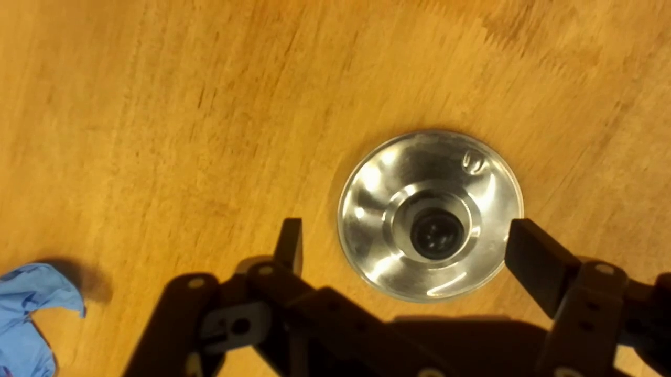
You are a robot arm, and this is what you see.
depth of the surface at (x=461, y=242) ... 190 mm
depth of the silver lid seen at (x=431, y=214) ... 184 mm
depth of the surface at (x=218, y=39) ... 188 mm
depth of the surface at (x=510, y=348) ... 86 mm
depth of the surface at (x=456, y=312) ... 223 mm
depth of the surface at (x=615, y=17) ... 176 mm
